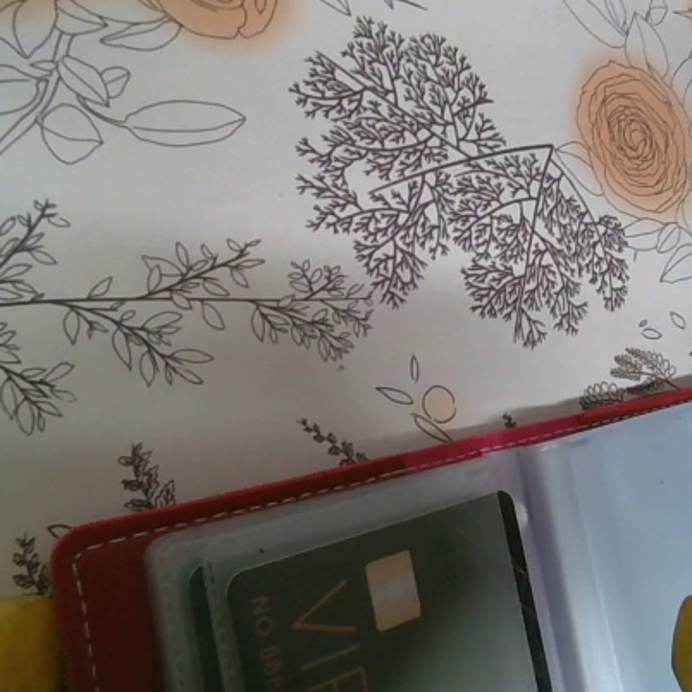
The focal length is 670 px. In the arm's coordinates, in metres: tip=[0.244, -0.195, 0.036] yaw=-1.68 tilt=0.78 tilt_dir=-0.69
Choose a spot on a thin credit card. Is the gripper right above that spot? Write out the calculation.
Thin credit card: at (393, 661)
Spot straight below the gripper: (356, 608)
Gap right in the image ≈ 0.006 m
Gap up in the image ≈ -0.008 m
Image right, in the arm's axes = (cos(yaw), sin(yaw)) = (cos(-1.68), sin(-1.68)) = (-0.109, -0.994)
Image up, in the arm's axes = (-sin(yaw), cos(yaw)) = (0.994, -0.109)
Move = gap right * image right + gap up * image up = 0.006 * (-0.109, -0.994) + (-0.008) * (0.994, -0.109) = (-0.009, -0.005) m
Target = tip + move = (0.244, -0.195) + (-0.009, -0.005) = (0.235, -0.200) m
Distance to move = sqrt((-0.009)^2 + (-0.005)^2) = 0.010 m
Lined up (within 0.02 m)? 0.010 < 0.02, so yes
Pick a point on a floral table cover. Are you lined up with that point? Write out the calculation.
Floral table cover: at (186, 228)
Spot straight below the gripper: (356, 608)
Gap right in the image ≈ -0.026 m
Gap up in the image ≈ 0.063 m
Image right, in the arm's axes = (cos(yaw), sin(yaw)) = (cos(-1.68), sin(-1.68)) = (-0.109, -0.994)
Image up, in the arm's axes = (-sin(yaw), cos(yaw)) = (0.994, -0.109)
Move = gap right * image right + gap up * image up = -0.026 * (-0.109, -0.994) + 0.063 * (0.994, -0.109) = (0.065, 0.019) m
Target = tip + move = (0.244, -0.195) + (0.065, 0.019) = (0.309, -0.176) m
Distance to move = sqrt(0.065^2 + 0.019^2) = 0.068 m
Lined up (within 0.02 m)? 0.068 >= 0.02, so no
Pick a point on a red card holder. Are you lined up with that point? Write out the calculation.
Red card holder: at (102, 589)
Spot straight below the gripper: (356, 608)
Gap right in the image ≈ -0.037 m
Gap up in the image ≈ 0.004 m
Image right, in the arm's axes = (cos(yaw), sin(yaw)) = (cos(-1.68), sin(-1.68)) = (-0.109, -0.994)
Image up, in the arm's axes = (-sin(yaw), cos(yaw)) = (0.994, -0.109)
Move = gap right * image right + gap up * image up = -0.037 * (-0.109, -0.994) + 0.004 * (0.994, -0.109) = (0.008, 0.036) m
Target = tip + move = (0.244, -0.195) + (0.008, 0.036) = (0.252, -0.159) m
Distance to move = sqrt(0.008^2 + 0.036^2) = 0.037 m
Lined up (within 0.02 m)? 0.037 >= 0.02, so no
